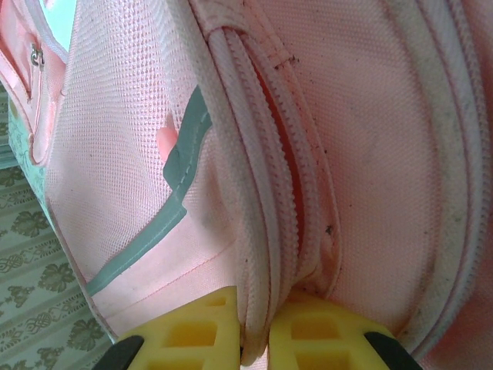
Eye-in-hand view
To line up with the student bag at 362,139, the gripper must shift right.
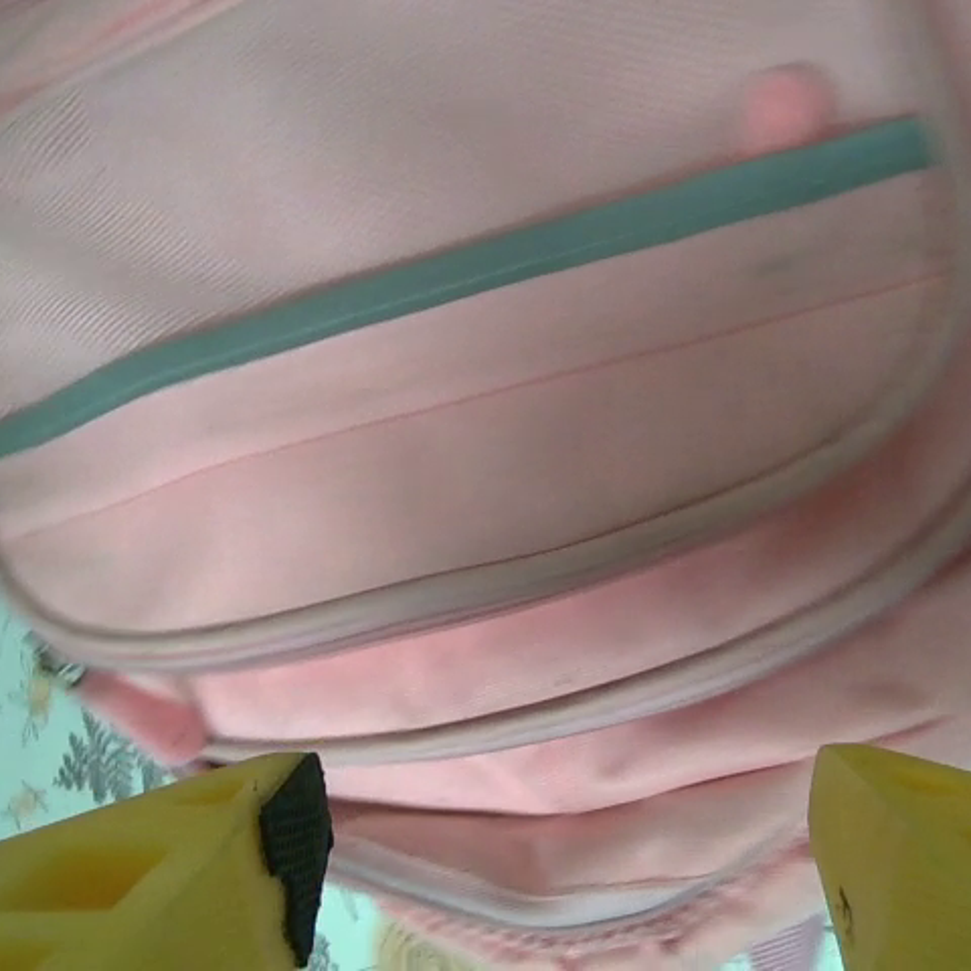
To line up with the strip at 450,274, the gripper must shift left.
